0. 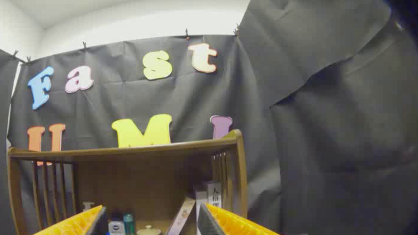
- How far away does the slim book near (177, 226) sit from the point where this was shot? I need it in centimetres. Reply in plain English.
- 46 centimeters, roughly.
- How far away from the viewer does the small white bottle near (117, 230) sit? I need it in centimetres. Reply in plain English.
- About 52 centimeters from the camera.
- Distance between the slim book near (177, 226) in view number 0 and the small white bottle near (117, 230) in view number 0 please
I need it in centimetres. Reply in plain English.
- I get 26 centimeters.
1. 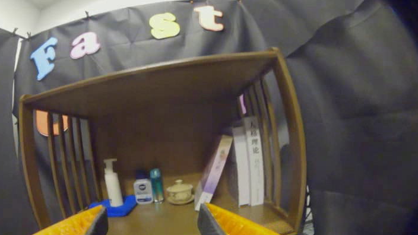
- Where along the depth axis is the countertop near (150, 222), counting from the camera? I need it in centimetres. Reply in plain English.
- It's about 41 centimeters away.
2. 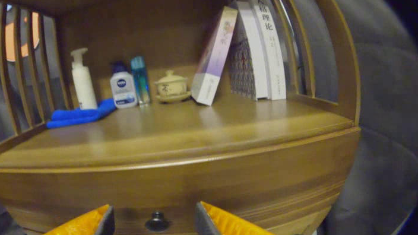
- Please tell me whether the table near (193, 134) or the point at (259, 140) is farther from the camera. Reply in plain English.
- The table near (193, 134) is the farther one.
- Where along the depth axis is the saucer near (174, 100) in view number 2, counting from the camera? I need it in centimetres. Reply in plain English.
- 43 centimeters, roughly.
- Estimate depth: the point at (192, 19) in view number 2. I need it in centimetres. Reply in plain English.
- Close to 47 centimeters.
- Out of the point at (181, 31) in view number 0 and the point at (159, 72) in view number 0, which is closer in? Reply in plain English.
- The point at (159, 72) in view number 0, it seems.
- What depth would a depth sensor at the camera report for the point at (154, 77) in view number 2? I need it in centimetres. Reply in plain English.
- It's roughly 49 centimeters from the lens.
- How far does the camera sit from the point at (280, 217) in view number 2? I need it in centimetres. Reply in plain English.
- It's roughly 21 centimeters from the lens.
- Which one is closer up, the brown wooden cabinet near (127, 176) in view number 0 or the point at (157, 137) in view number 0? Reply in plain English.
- The nearer one is the brown wooden cabinet near (127, 176) in view number 0.
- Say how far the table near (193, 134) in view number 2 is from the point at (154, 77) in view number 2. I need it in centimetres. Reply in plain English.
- The distance is about 33 centimeters.
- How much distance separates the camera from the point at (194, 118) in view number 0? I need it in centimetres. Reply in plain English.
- 110 centimeters, roughly.
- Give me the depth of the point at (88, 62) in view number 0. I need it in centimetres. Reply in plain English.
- Around 110 centimeters.
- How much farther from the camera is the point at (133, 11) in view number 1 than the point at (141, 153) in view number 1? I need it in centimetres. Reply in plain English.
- About 47 centimeters further away.
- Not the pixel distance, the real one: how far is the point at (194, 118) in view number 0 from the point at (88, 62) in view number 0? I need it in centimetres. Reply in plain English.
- 84 centimeters
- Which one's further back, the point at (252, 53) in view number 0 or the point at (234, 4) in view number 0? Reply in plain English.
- The point at (234, 4) in view number 0, it's more distant.
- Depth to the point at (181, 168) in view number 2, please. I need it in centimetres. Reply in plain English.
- 16 centimeters.
